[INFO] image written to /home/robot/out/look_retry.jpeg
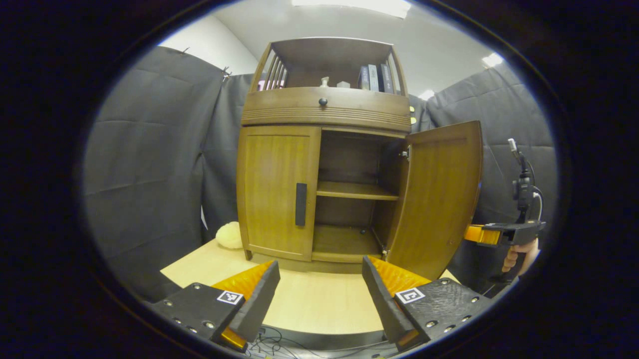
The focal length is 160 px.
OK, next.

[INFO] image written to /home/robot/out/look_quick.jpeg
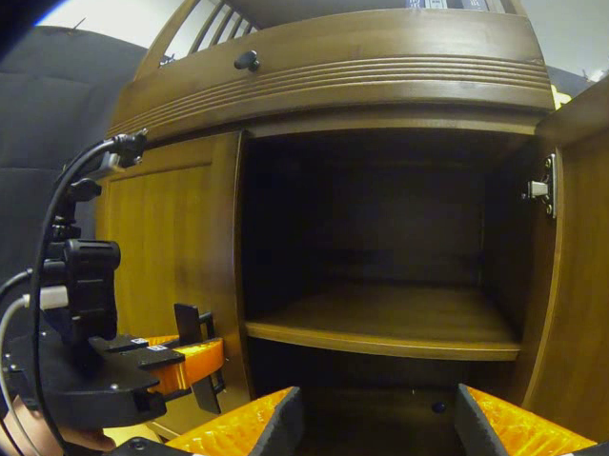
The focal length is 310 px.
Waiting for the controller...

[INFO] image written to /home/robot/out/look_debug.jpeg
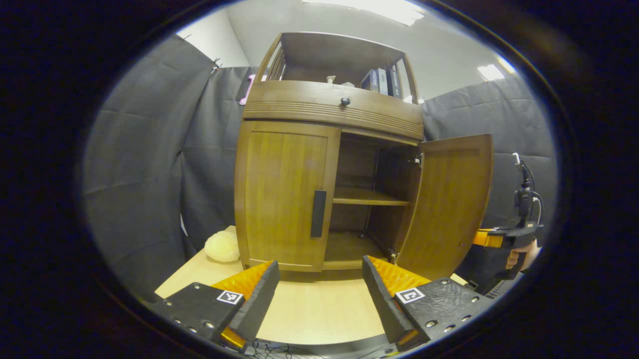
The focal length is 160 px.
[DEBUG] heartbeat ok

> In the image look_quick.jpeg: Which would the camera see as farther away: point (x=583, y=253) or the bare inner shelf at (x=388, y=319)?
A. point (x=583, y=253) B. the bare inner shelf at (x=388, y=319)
B. the bare inner shelf at (x=388, y=319)
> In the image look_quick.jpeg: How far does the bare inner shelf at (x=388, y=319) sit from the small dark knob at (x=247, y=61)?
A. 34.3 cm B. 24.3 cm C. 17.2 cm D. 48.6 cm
A. 34.3 cm
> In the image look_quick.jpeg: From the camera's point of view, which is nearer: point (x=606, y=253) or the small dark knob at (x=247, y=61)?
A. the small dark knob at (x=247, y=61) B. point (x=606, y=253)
B. point (x=606, y=253)
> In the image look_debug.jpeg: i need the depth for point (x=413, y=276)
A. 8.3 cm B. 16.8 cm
A. 8.3 cm
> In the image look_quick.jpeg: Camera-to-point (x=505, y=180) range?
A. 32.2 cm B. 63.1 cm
A. 32.2 cm
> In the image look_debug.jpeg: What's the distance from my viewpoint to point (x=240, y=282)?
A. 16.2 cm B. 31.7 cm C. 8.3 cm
C. 8.3 cm
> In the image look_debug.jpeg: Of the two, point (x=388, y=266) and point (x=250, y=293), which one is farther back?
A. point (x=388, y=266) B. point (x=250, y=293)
A. point (x=388, y=266)
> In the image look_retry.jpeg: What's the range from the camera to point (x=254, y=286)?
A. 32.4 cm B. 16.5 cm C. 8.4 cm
C. 8.4 cm
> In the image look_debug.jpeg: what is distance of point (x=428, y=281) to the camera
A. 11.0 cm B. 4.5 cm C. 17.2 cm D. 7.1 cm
D. 7.1 cm
